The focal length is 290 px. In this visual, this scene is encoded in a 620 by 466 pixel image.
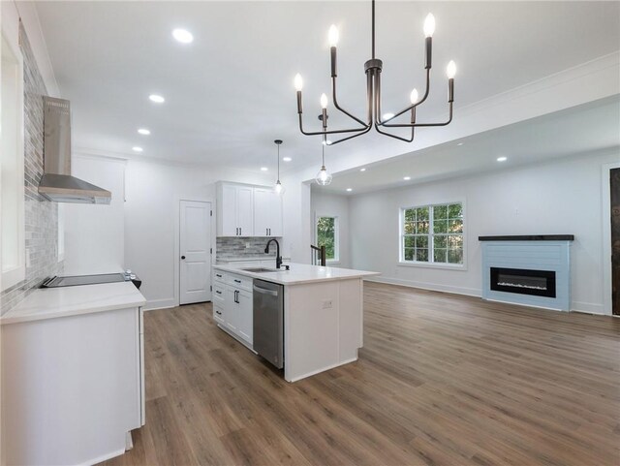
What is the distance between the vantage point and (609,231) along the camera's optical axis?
4.84 meters

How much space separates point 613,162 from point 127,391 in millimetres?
7153

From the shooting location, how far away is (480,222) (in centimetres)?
643

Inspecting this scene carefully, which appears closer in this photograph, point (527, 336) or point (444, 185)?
point (527, 336)

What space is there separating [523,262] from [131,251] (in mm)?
7274

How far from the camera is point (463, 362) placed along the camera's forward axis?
2998 millimetres

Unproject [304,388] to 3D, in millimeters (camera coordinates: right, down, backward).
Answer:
(-46, 1333, -2482)

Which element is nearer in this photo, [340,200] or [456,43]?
[456,43]

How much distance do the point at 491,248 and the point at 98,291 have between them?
21.8 ft

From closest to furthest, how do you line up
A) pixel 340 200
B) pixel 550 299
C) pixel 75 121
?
pixel 75 121 < pixel 550 299 < pixel 340 200

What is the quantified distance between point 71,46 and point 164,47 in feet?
2.38

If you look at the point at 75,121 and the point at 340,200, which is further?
the point at 340,200

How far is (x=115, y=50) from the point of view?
7.66ft

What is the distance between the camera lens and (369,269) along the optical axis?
8.87 metres

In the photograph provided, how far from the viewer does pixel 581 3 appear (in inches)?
73.0

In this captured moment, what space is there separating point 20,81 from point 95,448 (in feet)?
7.04

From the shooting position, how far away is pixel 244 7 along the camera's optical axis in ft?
6.23

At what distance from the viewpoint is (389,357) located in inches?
124

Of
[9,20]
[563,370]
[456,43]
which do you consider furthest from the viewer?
[563,370]

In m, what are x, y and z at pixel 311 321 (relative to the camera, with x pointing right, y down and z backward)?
(0.01, 0.84, -2.77)

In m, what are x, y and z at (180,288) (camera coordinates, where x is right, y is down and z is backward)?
(-2.44, 1.04, -5.48)

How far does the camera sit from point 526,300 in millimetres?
5586

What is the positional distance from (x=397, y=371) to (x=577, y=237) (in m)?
4.75
